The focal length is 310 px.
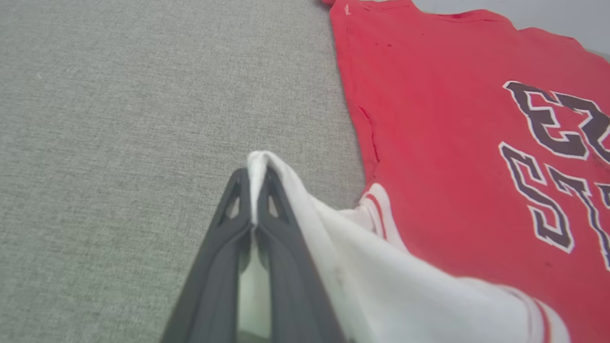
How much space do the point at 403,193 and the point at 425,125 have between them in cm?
6.6

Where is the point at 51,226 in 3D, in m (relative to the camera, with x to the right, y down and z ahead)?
(-0.116, 0.026, 0.129)

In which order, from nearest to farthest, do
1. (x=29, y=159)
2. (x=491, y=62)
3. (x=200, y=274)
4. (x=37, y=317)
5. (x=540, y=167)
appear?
(x=200, y=274) < (x=37, y=317) < (x=29, y=159) < (x=540, y=167) < (x=491, y=62)

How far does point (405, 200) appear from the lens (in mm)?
177

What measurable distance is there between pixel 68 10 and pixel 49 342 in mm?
266

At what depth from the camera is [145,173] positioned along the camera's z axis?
15.4cm

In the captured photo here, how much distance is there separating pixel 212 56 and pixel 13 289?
18.5cm

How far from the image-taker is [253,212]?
8.2cm

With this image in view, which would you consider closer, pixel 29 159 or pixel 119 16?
pixel 29 159

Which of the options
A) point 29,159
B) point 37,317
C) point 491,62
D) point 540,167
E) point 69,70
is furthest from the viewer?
point 491,62

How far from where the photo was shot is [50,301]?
11.4cm

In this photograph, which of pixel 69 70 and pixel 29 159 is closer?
pixel 29 159

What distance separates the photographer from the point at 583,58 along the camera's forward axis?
368mm

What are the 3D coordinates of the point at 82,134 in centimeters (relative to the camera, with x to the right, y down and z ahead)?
(-12.5, -2.0, 15.9)

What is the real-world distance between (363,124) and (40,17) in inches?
10.85

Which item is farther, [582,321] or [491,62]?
[491,62]

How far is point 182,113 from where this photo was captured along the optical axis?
7.24 inches

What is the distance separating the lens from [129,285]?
4.90 inches

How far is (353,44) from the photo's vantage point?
26.8cm

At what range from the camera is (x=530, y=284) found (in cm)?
16.6

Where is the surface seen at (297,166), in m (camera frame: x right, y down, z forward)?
(-0.004, -0.003, 0.178)

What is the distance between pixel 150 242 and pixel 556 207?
9.13 inches

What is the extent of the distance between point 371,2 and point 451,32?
3.78 inches
